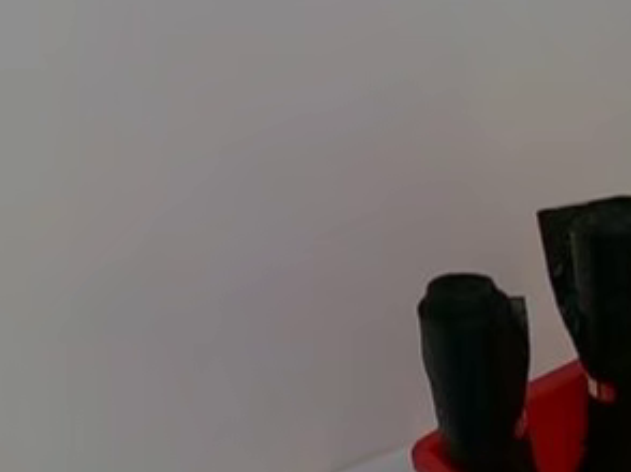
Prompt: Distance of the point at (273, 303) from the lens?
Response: 0.480m

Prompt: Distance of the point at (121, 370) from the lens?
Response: 0.458m

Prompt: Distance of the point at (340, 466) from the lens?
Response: 0.525m

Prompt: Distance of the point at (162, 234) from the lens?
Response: 0.447m

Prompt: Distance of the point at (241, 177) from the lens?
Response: 0.454m

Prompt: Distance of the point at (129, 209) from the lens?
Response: 0.437m

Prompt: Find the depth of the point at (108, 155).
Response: 0.427m

